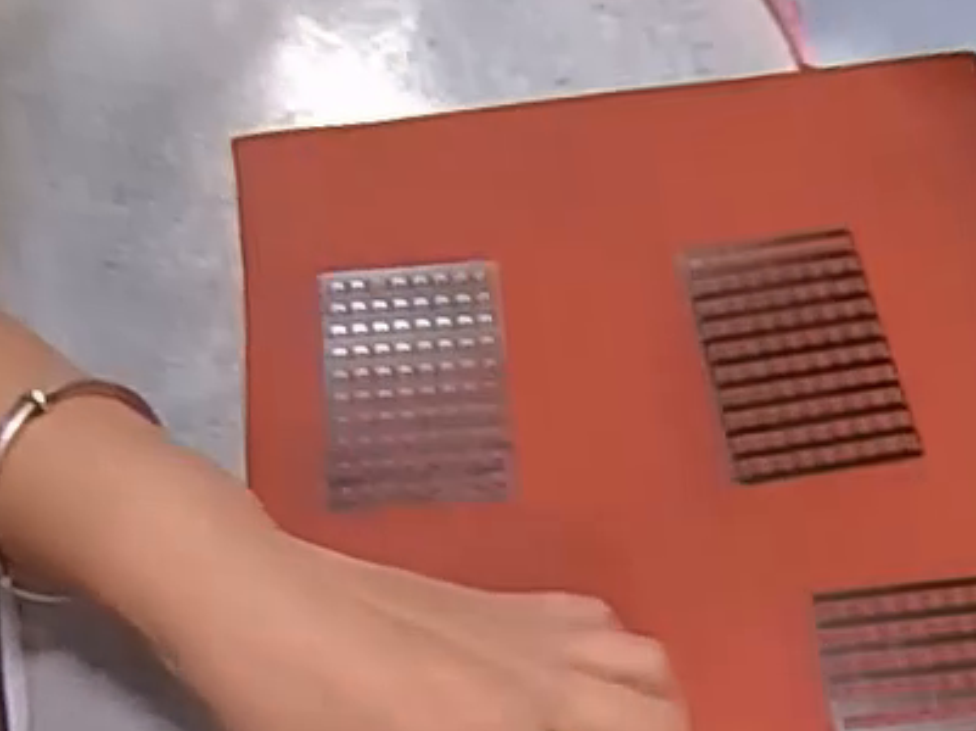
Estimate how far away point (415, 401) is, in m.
0.43
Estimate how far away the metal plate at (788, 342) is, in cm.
42.5
